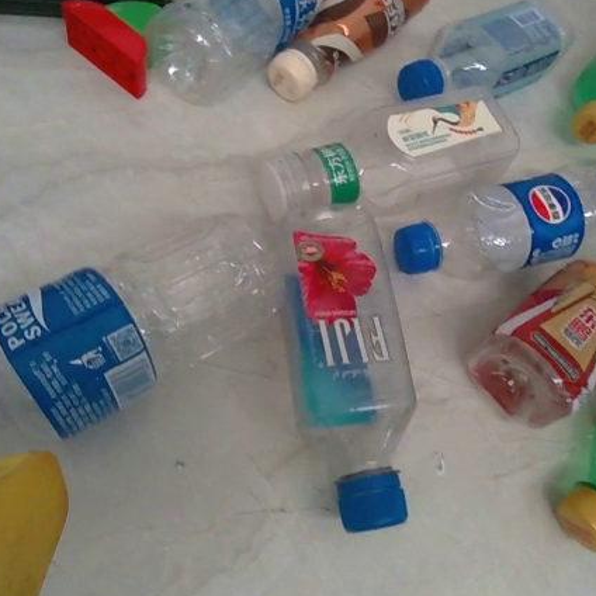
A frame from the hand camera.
### distance from fingertips to the Pocari Sweat bottle at pixel <76, 349>? A rough figure will do.
16 cm

### Project the fingertip-to-blue-capped bottle at pixel <350, 377> vector onto the approach axis: how long is it? A rough figure will do.
14 cm

